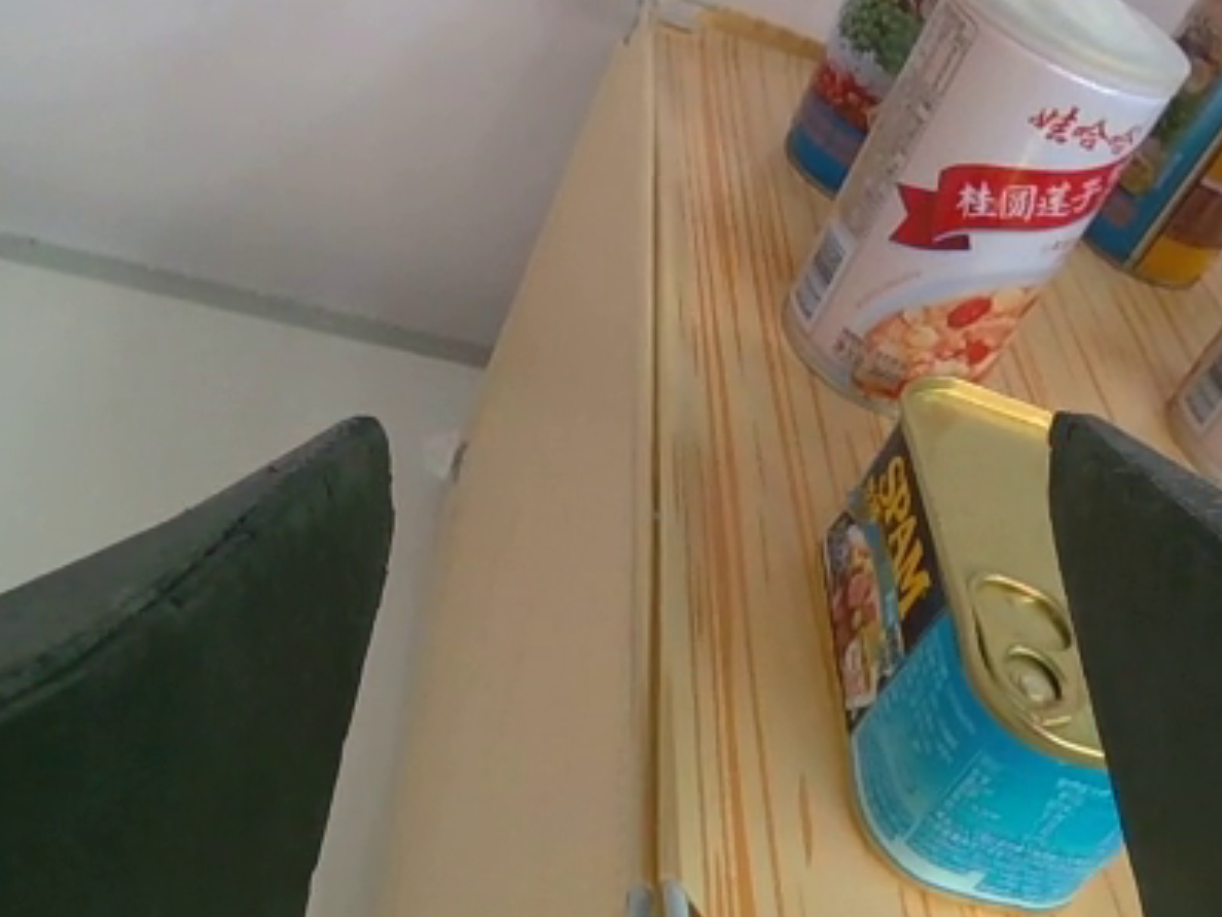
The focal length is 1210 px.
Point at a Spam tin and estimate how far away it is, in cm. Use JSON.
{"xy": [976, 748], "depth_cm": 20.5}
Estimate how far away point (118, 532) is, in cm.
55.2
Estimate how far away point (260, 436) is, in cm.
62.7
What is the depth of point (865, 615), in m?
0.249
